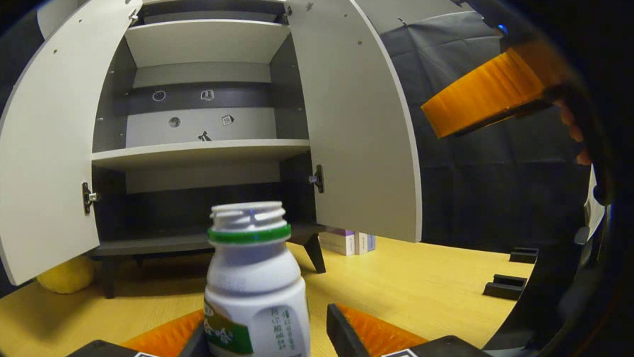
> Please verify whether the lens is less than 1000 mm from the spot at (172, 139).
Yes
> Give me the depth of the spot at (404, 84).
1047 mm
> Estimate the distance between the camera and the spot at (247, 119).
679 mm
